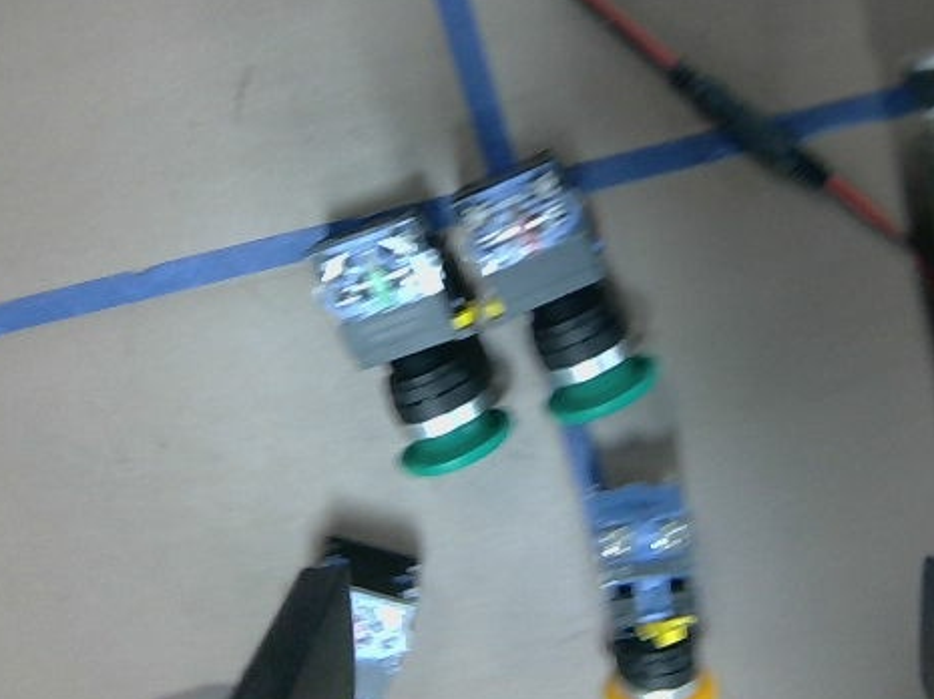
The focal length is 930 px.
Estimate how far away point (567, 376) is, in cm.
27.7
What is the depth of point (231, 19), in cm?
27.9
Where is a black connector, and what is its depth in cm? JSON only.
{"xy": [754, 129], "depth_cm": 28.6}
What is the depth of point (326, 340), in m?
0.303
